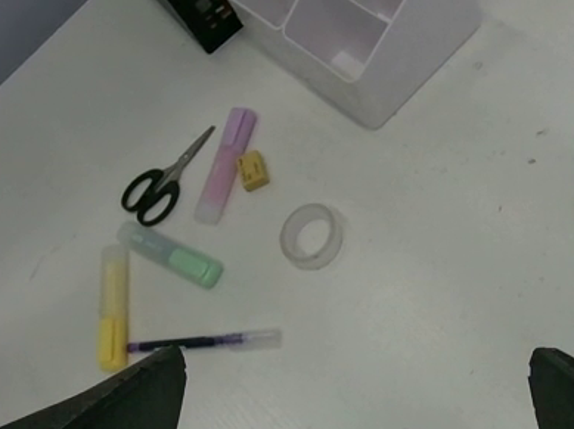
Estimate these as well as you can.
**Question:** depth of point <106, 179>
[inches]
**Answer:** 24.4 in

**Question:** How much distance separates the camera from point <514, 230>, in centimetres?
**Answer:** 42.6 cm

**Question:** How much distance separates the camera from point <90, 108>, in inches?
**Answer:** 26.6 in

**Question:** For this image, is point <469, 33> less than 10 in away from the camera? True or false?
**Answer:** false

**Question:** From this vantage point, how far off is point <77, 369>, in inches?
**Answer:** 20.9 in

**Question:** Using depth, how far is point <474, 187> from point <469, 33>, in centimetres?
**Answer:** 15.6 cm

